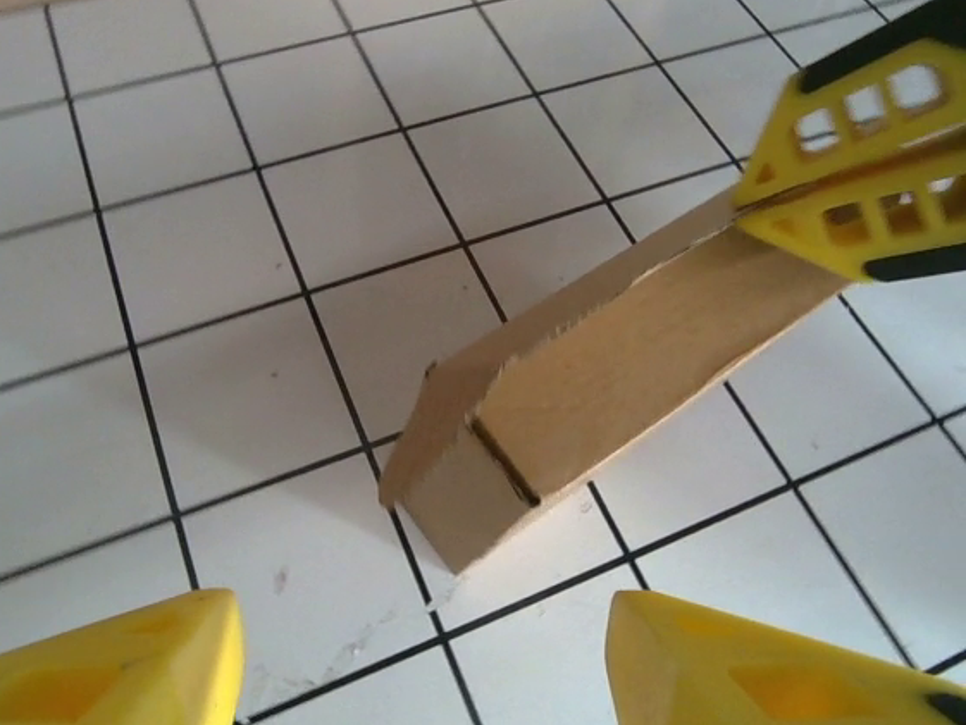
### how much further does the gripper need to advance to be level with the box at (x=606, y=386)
Around 11.2 centimetres.

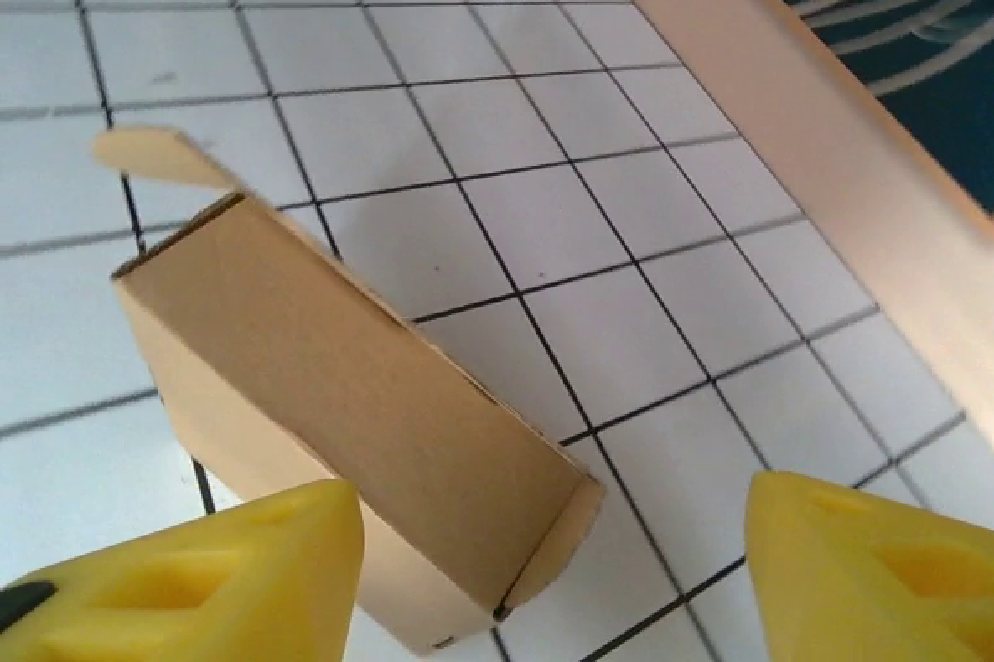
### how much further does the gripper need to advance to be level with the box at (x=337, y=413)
Around 8.5 centimetres.

